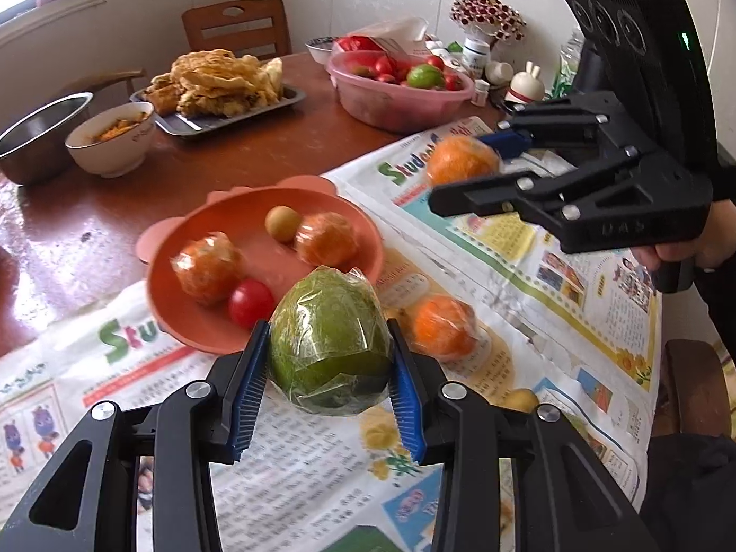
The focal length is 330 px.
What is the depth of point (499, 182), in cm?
13.0
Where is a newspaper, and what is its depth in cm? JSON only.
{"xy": [326, 509], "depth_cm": 12.3}
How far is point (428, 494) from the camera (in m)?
0.128
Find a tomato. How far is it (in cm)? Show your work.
Location: (249, 304)
Edges: (236, 323), (266, 286)
Size in the image = sqrt((266 - 236)**2 + (323 - 286)**2) = 48 px
Real size ~ 2.8 cm
Depth = focal length * real size / size in the image = 330 * 2.8 / 48 = 19.2 cm
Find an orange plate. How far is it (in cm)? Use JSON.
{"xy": [238, 215], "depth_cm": 24.7}
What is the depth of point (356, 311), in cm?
9.7
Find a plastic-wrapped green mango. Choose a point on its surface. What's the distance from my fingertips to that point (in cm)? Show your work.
Where the fingertips would meet: at (324, 336), depth ~ 13.1 cm
Plastic-wrapped green mango: at (329, 334), depth ~ 9.1 cm
Forward = object depth - fingertip depth = 9.1 - 13.1 = -4.0 cm
Right of the fingertips ~ 0.1 cm
Down from the fingertips ~ -1.1 cm
Distance = sqrt(forward**2 + right**2 + down**2) = sqrt((-4.0)**2 + 0.1**2 + (-1.1)**2) = 4.1 cm
